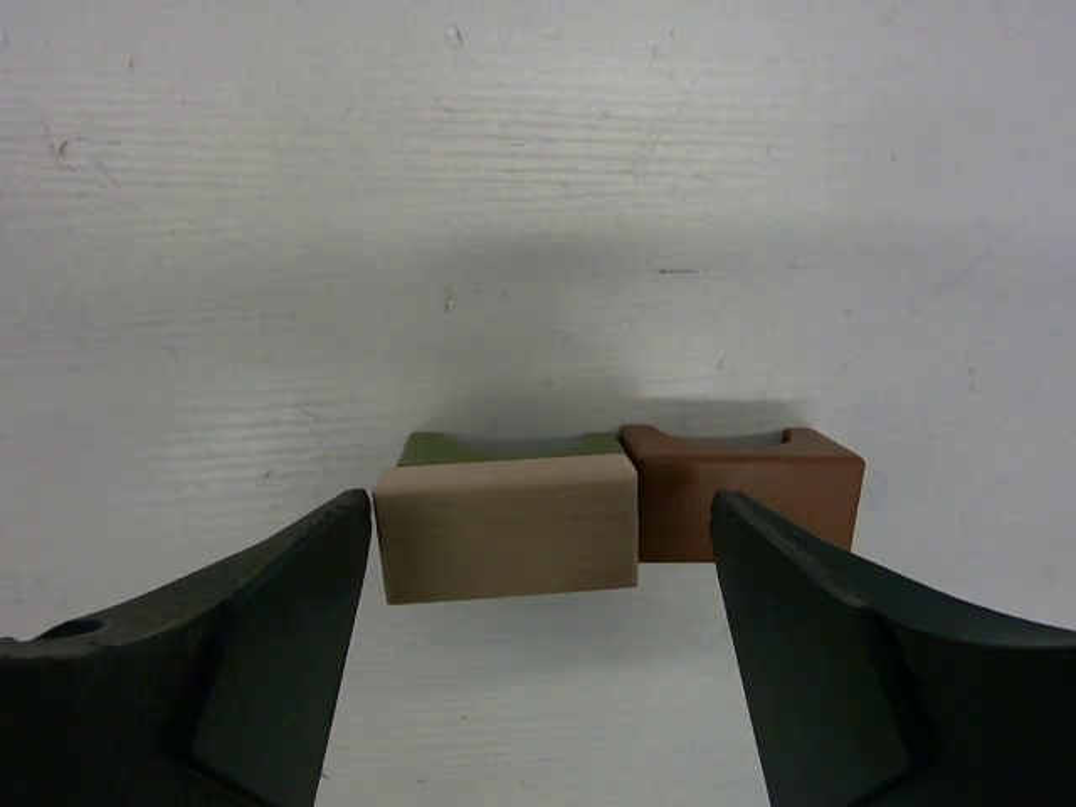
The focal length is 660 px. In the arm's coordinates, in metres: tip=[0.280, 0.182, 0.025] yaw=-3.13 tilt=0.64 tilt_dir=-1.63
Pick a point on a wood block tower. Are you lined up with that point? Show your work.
Wood block tower: pixel (614, 495)
Spot straight below the gripper: (545, 493)
Error right in the image ≈ 0.015 m
Error up in the image ≈ 0.000 m
Image right, in the arm's axes = (cos(yaw), sin(yaw)) = (cos(-3.13), sin(-3.13)) = (-1.000, -0.012)
Image up, in the arm's axes = (-sin(yaw), cos(yaw)) = (0.012, -1.000)
Move = error right × image right + error up × image up = 0.015 × (-1.000, -0.012) + 0.000 × (0.012, -1.000) = (-0.015, 0.000) m
New position = tip + move = (0.280, 0.182) + (-0.015, 0.000) = (0.265, 0.182) m
Distance to move = √((-0.015)² + 0.000²) = 0.015 m
Lined up (within 0.02 m)? 0.015 < 0.02, so yes
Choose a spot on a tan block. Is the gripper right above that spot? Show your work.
Tan block: pixel (506, 535)
Spot straight below the gripper: (545, 493)
Error right in the image ≈ -0.009 m
Error up in the image ≈ -0.009 m
Image right, in the arm's axes = (cos(yaw), sin(yaw)) = (cos(-3.13), sin(-3.13)) = (-1.000, -0.012)
Image up, in the arm's axes = (-sin(yaw), cos(yaw)) = (0.012, -1.000)
Move = error right × image right + error up × image up = -0.009 × (-1.000, -0.012) + (-0.009) × (0.012, -1.000) = (0.009, 0.009) m
New position = tip + move = (0.280, 0.182) + (0.009, 0.009) = (0.289, 0.191) m
Distance to move = √(0.009² + 0.009²) = 0.013 m
Lined up (within 0.02 m)? 0.013 < 0.02, so yes
